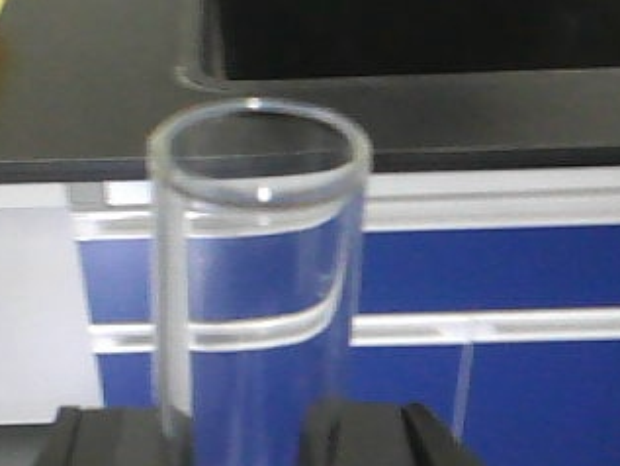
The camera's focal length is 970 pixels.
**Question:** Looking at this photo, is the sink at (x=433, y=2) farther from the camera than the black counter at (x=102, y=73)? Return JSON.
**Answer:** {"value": true}

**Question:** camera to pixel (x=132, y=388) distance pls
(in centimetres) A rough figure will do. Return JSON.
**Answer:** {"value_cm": 101}

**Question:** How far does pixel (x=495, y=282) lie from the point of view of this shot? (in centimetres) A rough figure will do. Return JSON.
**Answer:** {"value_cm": 97}

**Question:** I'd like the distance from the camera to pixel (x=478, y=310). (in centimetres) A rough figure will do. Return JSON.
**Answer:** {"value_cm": 99}

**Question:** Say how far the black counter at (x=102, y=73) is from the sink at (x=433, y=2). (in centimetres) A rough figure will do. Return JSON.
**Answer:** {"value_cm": 55}

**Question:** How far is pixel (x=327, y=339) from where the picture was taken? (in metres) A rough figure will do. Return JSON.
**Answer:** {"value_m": 0.11}

